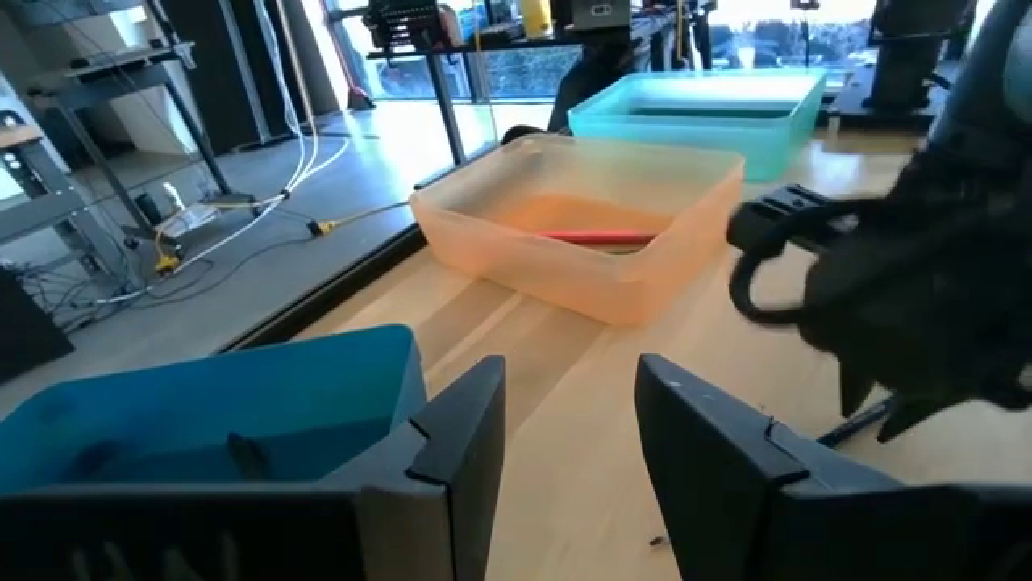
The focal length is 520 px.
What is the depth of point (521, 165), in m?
0.620
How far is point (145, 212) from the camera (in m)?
3.247
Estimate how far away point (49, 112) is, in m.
2.911
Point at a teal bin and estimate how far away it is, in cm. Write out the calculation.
Location: (761, 99)
Edges: (571, 130), (815, 123)
Span in pixels = √((815 - 571)² + (130 - 123)²) = 244 px
Real span ≈ 27.3 cm
Depth = focal length · real span / span in pixels = 520 · 27.3 / 244 = 58.2 cm
